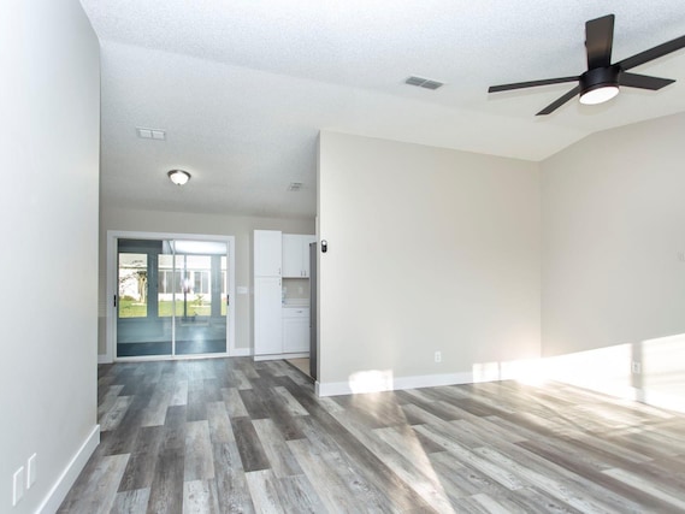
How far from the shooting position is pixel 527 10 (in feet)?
8.86

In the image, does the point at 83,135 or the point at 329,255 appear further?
the point at 329,255

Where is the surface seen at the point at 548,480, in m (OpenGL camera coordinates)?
(1.28, -1.39, -2.50)

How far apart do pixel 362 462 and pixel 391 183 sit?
10.2 feet

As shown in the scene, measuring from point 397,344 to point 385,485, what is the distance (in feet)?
7.71

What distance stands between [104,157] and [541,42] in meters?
4.79

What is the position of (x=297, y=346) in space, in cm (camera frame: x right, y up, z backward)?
(-77, -153, -687)

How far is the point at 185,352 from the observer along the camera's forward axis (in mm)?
6823

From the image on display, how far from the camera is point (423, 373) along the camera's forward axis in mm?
4827

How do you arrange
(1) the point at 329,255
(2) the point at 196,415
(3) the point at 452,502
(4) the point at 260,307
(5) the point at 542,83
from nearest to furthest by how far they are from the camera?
1. (3) the point at 452,502
2. (5) the point at 542,83
3. (2) the point at 196,415
4. (1) the point at 329,255
5. (4) the point at 260,307

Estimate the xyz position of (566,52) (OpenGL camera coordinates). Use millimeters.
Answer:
(1765, 1614, -3187)

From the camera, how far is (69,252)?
94.0 inches

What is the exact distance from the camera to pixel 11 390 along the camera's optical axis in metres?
1.68

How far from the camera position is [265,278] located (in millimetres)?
6713

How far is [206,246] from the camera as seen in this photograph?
276 inches

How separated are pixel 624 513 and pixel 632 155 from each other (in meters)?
3.73

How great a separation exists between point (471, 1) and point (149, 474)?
3.70m

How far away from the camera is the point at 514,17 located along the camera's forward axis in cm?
277

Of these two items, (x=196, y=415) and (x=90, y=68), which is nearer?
(x=90, y=68)

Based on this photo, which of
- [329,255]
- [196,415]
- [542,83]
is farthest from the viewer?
[329,255]

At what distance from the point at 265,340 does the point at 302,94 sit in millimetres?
4137

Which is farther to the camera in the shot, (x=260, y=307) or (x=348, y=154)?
(x=260, y=307)

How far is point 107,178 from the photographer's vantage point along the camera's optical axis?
540 cm
